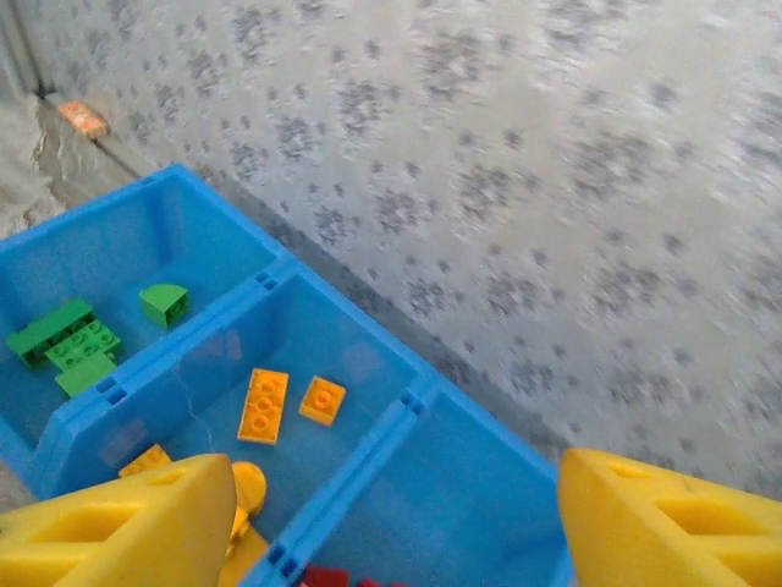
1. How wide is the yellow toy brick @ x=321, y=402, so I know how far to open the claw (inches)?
roughly 1.3 inches
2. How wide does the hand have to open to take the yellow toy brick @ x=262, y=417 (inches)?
roughly 1.3 inches
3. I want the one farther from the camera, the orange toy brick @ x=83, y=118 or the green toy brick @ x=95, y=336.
the orange toy brick
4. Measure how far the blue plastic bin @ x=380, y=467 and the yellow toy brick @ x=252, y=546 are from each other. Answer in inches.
roughly 4.5 inches
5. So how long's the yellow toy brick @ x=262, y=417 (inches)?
roughly 2.5 inches
